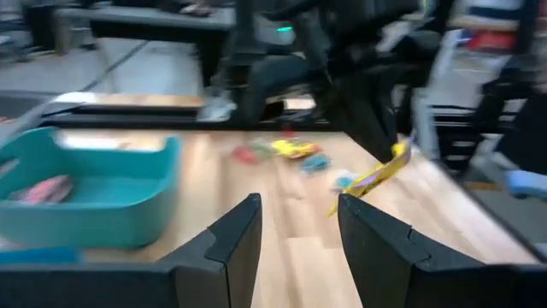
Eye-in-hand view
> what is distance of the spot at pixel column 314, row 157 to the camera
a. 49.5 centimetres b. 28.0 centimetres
a.
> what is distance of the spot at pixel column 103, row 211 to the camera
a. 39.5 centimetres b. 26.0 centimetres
b.
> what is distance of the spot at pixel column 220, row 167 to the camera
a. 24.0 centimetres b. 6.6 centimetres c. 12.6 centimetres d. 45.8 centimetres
d.
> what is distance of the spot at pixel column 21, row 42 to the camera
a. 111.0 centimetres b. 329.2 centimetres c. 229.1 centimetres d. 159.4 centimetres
b.
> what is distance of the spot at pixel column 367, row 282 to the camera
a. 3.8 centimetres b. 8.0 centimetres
b.
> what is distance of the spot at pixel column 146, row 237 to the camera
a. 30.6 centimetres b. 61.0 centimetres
a.
